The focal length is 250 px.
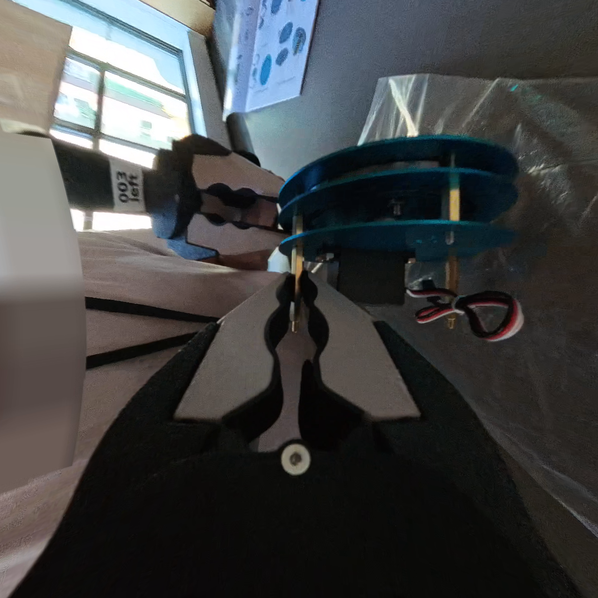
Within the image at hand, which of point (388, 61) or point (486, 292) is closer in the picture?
point (486, 292)

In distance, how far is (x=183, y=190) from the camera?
201 millimetres

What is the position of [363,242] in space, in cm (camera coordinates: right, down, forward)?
(2.9, -2.6, 11.3)

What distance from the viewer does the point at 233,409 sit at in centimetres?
6.5

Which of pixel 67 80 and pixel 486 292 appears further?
pixel 67 80

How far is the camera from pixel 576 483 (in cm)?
12.3

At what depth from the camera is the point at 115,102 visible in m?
2.572

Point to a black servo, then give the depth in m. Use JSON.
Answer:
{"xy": [369, 281], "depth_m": 0.128}

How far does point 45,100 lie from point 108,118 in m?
0.613

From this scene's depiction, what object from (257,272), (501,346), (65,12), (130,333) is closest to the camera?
(501,346)

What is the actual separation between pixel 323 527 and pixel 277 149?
42.8 centimetres

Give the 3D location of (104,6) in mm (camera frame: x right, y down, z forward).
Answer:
(-2402, -3616, 3104)

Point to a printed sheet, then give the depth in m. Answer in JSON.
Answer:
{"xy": [275, 48], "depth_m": 0.378}

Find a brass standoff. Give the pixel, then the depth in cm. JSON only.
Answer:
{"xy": [296, 258], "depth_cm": 13.1}

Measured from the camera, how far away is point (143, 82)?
2904 millimetres

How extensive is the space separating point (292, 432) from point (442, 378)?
0.235 m

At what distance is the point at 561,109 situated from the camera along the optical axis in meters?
0.126

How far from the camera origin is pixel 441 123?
0.176 metres

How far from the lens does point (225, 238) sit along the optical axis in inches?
7.13

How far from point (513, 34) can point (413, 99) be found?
6.1 centimetres
